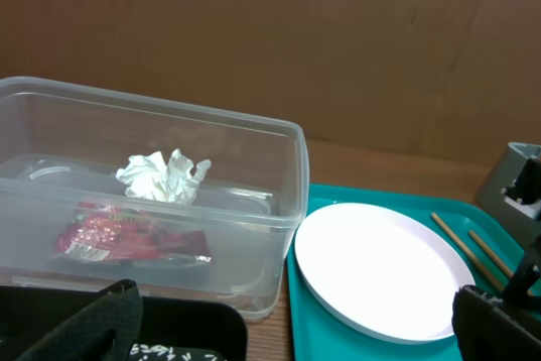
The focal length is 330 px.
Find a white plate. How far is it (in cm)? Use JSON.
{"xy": [384, 271], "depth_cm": 34.0}
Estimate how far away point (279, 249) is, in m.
0.247
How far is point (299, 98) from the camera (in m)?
0.584
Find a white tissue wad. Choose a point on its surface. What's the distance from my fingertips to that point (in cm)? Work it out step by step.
Where the fingertips would meet: at (296, 298), depth ≈ 9.5 cm
White tissue wad: at (158, 182), depth ≈ 32.8 cm
Ahead = object depth − fingertip depth = 32.8 − 9.5 = 23.3 cm
Right of the fingertips ≈ -14.1 cm
Down from the fingertips ≈ -3.5 cm
Distance = √(ahead² + right² + down²) = √(23.3² + (-14.1)² + (-3.5)²) = 27.5 cm
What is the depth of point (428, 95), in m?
0.592
